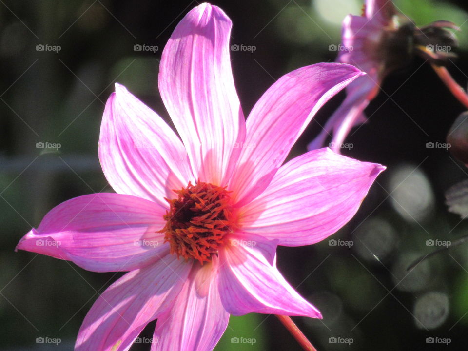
**Before the grasp: does the pink petal seen at (x=203, y=92) fit within a 0.03 m grip aperture? Yes or no?**
Yes.

**Before the grasp: does the red disc floret fit within a 0.03 m grip aperture? Yes or no?**
Yes.

**Roughly how long would you say the pink petal seen at (x=203, y=92) is?**
0.042 m.

**How far apart are the red disc floret seen at (x=198, y=221) and the pink petal seen at (x=203, y=92) in real space, point to point?**
0.031 m.

**How far back from the lens is the red disc floret?**
0.177 m.

